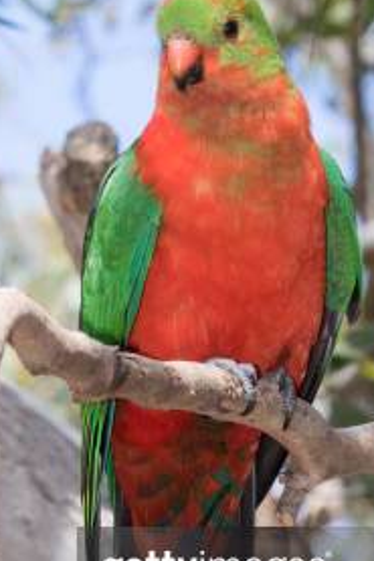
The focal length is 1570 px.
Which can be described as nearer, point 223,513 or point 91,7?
point 223,513

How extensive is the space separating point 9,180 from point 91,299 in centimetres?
337

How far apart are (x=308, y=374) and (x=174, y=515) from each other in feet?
1.15

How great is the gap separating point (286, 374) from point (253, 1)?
0.67 m

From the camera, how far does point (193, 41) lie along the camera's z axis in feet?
8.85

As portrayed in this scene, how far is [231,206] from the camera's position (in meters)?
2.62

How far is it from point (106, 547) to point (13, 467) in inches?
10.4

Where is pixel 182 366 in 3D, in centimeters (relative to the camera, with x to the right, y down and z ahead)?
(-1, 11, 208)

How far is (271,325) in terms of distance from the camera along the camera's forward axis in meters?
2.65

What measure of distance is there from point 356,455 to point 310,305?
63 cm

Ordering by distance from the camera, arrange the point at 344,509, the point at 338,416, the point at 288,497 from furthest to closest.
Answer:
the point at 344,509 → the point at 338,416 → the point at 288,497

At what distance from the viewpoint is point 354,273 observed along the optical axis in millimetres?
2814

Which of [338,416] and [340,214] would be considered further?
[338,416]

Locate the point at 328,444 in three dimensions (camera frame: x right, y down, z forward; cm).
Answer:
(19, 22, 214)

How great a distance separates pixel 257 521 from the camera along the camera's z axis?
10.1ft

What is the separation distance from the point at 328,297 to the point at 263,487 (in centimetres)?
37

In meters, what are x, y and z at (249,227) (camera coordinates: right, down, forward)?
(0.10, -0.09, 2.60)

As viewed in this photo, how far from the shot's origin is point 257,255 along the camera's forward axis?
2611mm

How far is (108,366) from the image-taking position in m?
1.91

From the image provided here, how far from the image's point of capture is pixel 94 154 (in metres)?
3.23

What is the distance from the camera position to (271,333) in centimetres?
266

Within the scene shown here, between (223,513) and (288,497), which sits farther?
(223,513)

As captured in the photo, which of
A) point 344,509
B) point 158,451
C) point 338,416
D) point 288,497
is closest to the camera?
point 288,497
